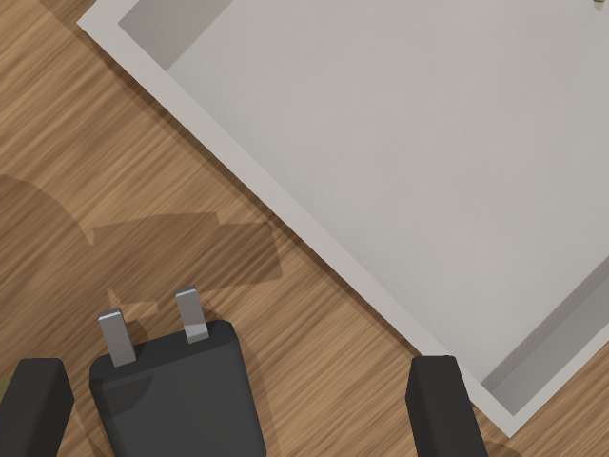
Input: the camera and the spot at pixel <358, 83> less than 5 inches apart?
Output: Nope.
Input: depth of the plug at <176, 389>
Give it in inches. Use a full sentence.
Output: The plug at <176, 389> sits 6.6 inches from the camera.
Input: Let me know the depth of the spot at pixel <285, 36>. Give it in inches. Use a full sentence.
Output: From where the picture was taken, the spot at pixel <285, 36> is about 6.4 inches away.
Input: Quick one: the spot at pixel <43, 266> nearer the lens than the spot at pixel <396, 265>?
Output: Yep.
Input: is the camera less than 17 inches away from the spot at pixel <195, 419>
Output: Yep.
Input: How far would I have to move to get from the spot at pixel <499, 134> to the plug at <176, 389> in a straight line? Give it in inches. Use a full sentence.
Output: The spot at pixel <499, 134> and the plug at <176, 389> sit about 5.0 inches from each other.
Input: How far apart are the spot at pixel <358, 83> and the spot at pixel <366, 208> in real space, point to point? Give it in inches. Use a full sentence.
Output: The 3D distance between the spot at pixel <358, 83> and the spot at pixel <366, 208> comes to 1.5 inches.
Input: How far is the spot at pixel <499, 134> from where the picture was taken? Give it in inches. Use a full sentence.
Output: Measured from the camera, the spot at pixel <499, 134> is 7.6 inches away.
